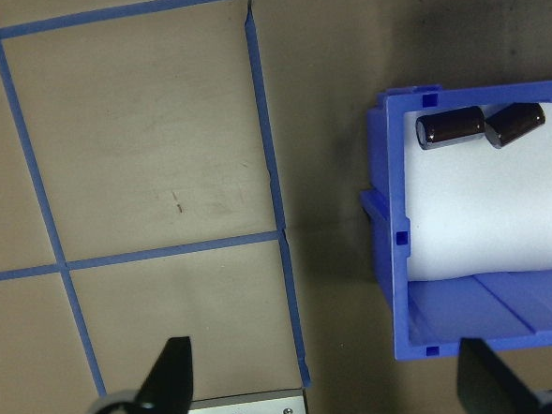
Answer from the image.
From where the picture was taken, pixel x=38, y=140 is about 437mm away.
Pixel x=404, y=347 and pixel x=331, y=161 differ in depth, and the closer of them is pixel x=404, y=347.
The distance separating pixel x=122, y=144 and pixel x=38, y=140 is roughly 84mm.
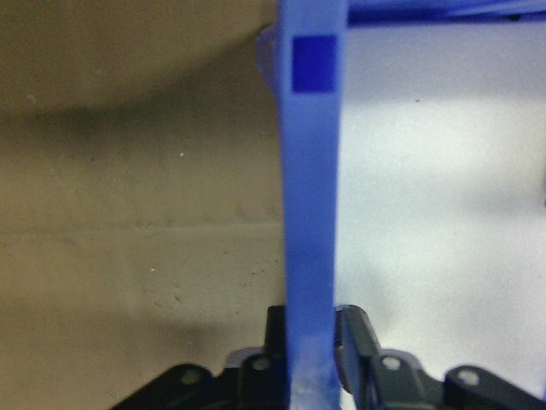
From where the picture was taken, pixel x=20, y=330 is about 250mm away.
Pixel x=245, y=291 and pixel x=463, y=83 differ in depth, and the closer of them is pixel x=463, y=83.
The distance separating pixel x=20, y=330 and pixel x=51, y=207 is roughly 90mm.
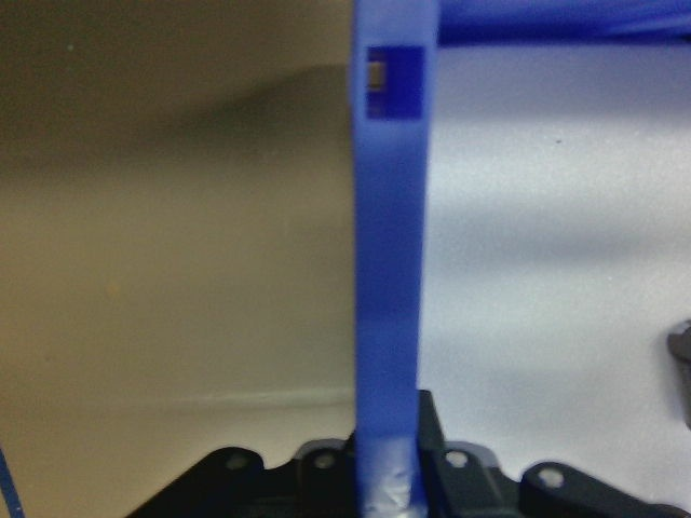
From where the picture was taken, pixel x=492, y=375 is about 265mm away.
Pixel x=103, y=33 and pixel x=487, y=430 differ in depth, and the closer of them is pixel x=103, y=33.
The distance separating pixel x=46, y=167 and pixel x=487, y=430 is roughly 259mm.
